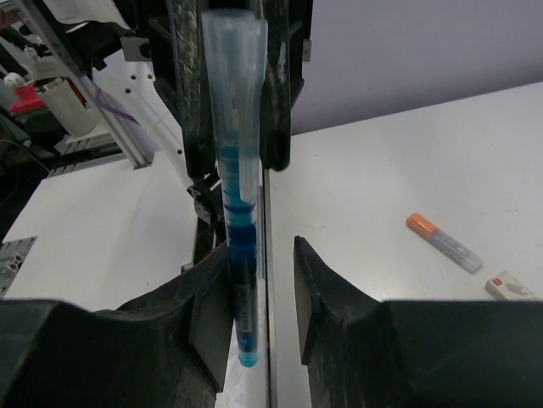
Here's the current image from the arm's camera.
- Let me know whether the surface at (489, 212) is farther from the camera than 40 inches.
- no
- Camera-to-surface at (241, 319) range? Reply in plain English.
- About 5.0 inches.
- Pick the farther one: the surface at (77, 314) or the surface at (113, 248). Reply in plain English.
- The surface at (113, 248) is the more distant one.
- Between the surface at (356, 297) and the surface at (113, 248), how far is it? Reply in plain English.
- Approximately 25.8 inches.
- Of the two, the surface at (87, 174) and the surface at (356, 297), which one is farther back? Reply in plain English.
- Looks like the surface at (87, 174).
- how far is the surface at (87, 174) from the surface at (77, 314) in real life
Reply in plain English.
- ~36.6 inches
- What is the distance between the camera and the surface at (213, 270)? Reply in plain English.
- Close to 4.0 inches.
